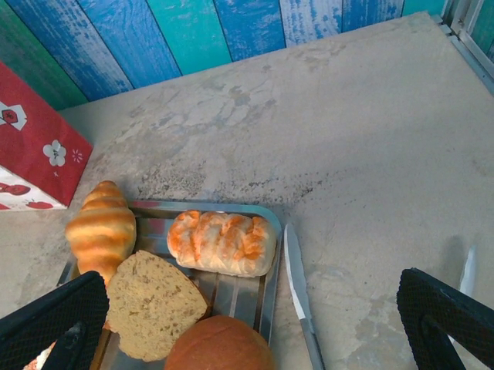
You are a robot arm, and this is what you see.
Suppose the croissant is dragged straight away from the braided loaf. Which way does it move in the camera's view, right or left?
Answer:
left
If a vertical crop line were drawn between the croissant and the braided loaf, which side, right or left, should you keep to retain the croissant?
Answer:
left
